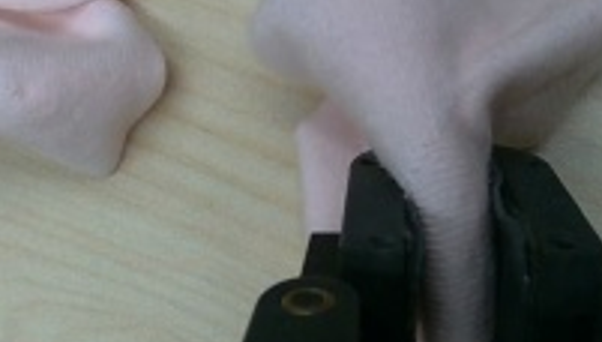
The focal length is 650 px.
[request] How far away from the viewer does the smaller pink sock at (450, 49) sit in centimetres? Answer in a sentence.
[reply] The distance between the lens and the smaller pink sock at (450, 49) is 9cm.
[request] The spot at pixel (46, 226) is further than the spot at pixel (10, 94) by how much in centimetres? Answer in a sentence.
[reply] The additional distance from the camera to the spot at pixel (46, 226), beyond the spot at pixel (10, 94), is 2cm.
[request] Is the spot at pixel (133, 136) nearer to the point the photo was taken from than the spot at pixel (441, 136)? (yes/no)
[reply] No
